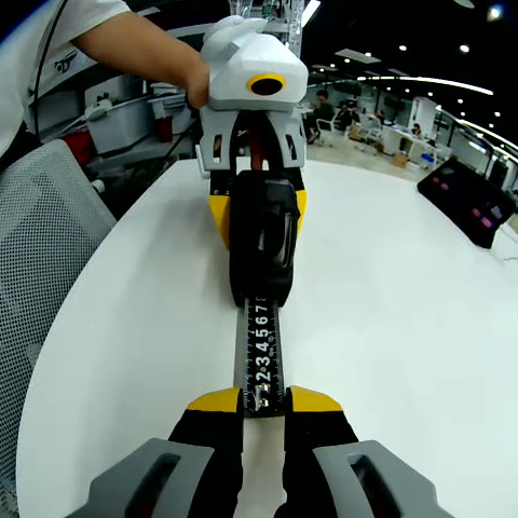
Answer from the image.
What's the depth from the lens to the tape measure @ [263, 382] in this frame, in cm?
11.2 centimeters.
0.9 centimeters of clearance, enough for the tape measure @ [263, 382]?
No.
